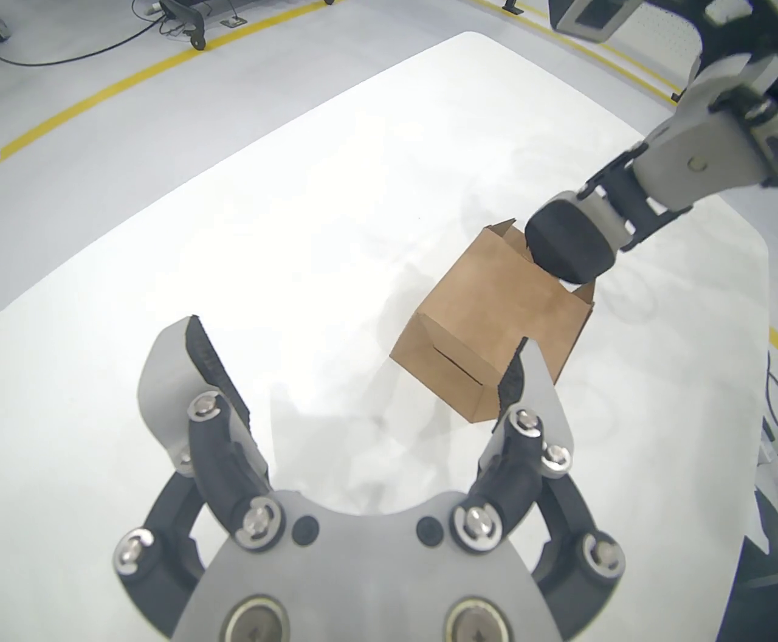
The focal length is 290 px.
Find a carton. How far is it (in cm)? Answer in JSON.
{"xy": [499, 316], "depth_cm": 16.4}
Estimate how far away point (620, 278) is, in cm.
29.7
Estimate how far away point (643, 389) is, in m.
0.251
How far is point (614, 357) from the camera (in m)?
0.258
